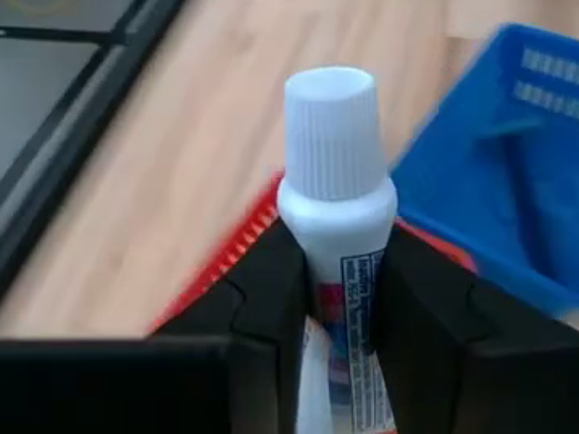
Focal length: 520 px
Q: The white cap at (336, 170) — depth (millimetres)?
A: 82 millimetres.
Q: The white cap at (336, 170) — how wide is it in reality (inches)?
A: 0.6 inches.
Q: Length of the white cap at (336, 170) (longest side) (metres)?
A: 0.023 metres.
